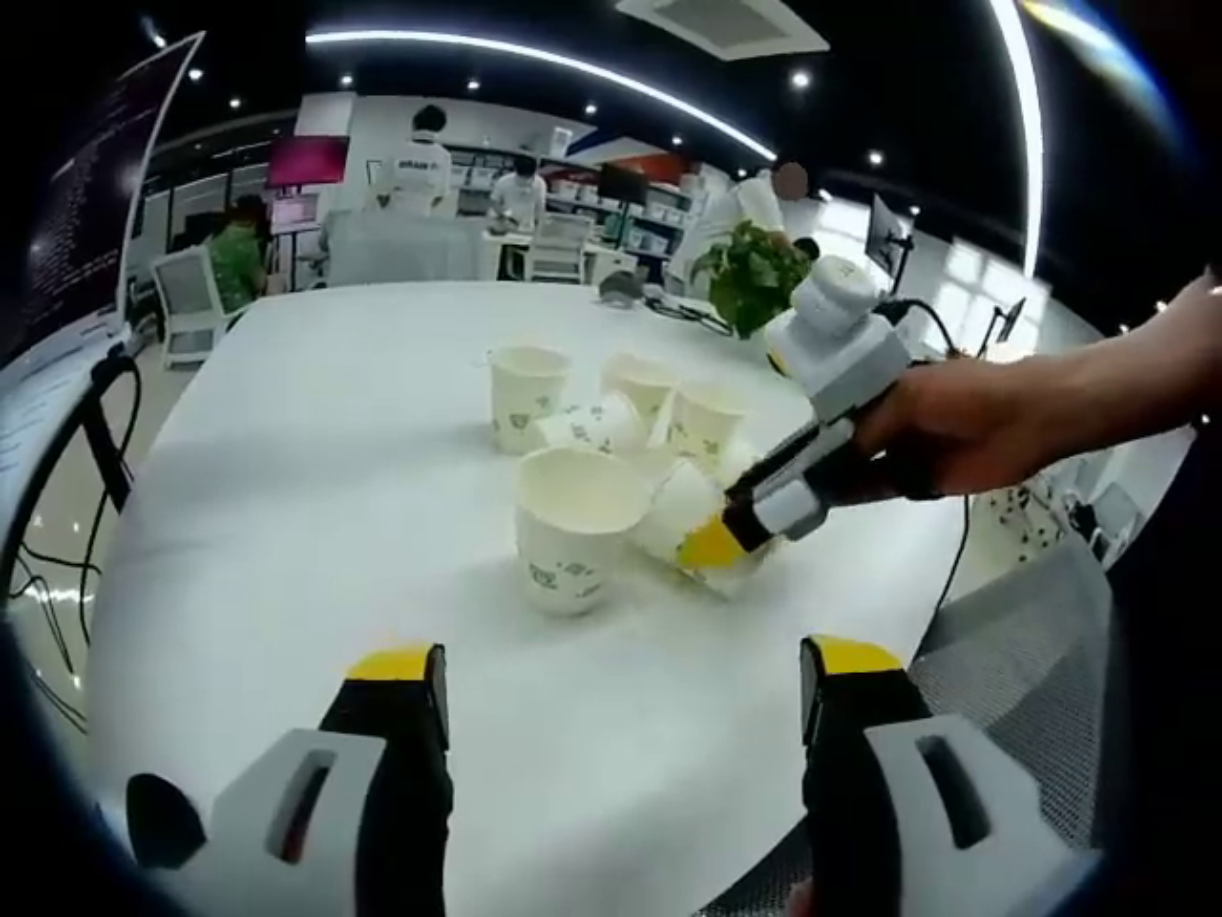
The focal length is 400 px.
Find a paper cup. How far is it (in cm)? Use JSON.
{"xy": [583, 497], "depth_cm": 24.0}
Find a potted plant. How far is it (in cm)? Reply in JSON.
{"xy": [753, 268], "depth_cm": 72.2}
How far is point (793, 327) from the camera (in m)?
0.195
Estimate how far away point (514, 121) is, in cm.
377.2
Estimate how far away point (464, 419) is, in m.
0.400
